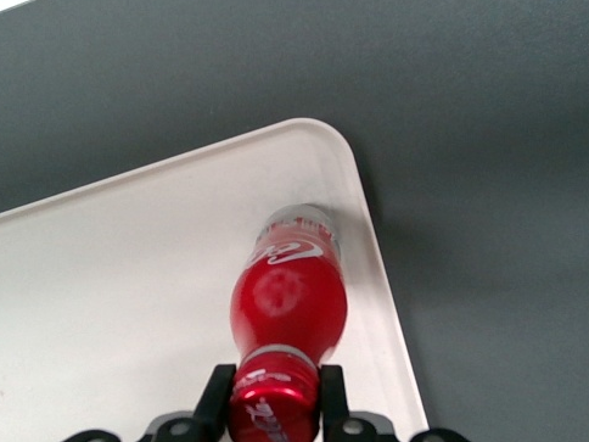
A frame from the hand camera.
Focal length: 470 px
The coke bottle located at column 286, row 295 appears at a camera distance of 0.179 m.
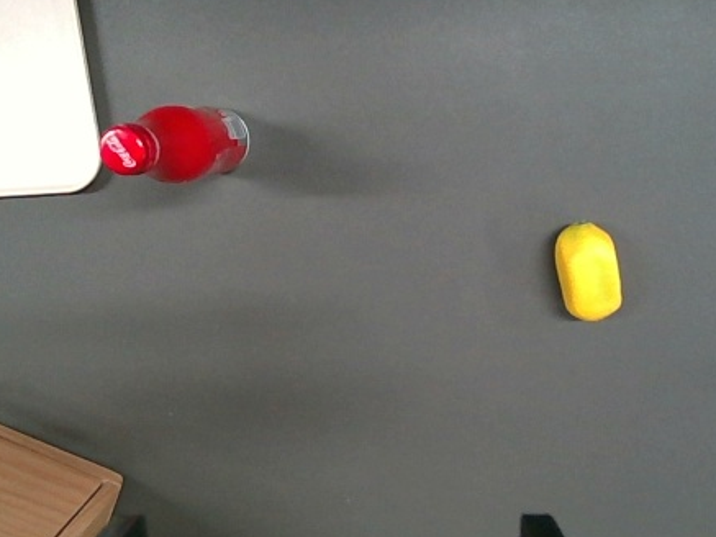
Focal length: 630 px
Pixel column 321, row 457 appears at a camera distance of 0.590 m.
